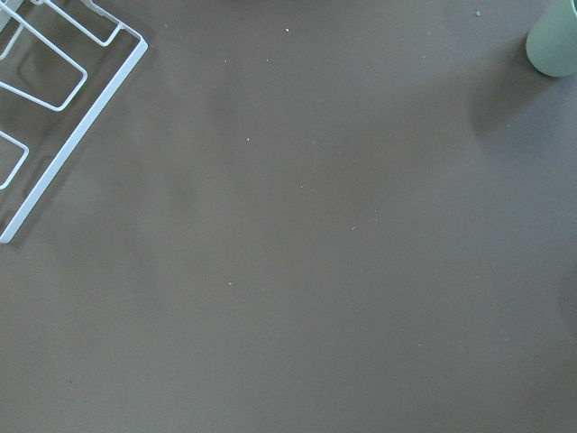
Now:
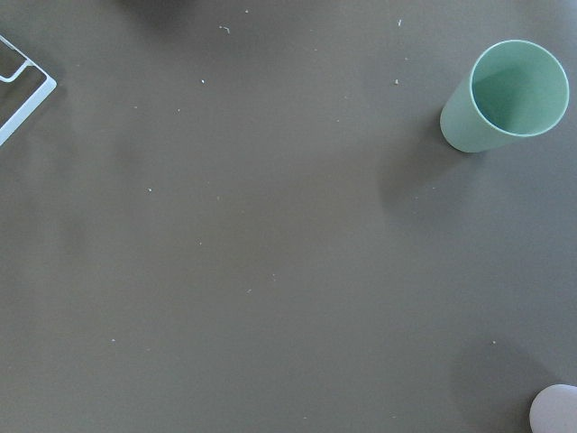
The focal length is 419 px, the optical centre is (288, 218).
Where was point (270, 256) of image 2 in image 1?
[370, 194]
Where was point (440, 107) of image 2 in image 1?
[525, 35]
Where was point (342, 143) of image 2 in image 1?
[430, 78]
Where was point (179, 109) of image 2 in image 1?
[268, 59]
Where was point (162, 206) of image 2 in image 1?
[261, 153]
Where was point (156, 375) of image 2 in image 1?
[272, 314]
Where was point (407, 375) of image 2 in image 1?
[515, 299]
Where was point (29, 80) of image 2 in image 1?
[122, 44]
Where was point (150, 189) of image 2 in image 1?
[248, 139]
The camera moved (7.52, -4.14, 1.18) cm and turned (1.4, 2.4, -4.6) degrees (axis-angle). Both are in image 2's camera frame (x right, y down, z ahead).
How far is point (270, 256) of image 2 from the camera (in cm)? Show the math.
Match in image 1: (370, 194)
Lens distortion: small
Without the rotation = (370, 194) rotated by (-1.4, -2.4, 4.6) degrees = (353, 210)
Disparity in x = 353 − 270 = 83 px
Pixels from centre = 353 − 288 = 65 px
Depth = (focal length × move right − pixels from centre × move ahead) / disparity = (419 × 7.52 − 65 × 1.18) / 83 = (3150.88 − 76.7) / 83 = 3074.18 / 83 = 37.0 cm
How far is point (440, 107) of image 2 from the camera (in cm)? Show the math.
Match in image 1: (525, 35)
Lens distortion: small
Without the rotation = (525, 35) rotated by (-1.4, -2.4, 4.6) degrees = (513, 69)
Disparity in x = 513 − 440 = 73 px
Pixels from centre = 513 − 288 = 225 px
Depth = (focal length × move right − pixels from centre × move ahead) / disparity = (419 × 7.52 − 225 × 1.18) / 73 = (3150.88 − 265.5) / 73 = 2885.38 / 73 = 39.5 cm
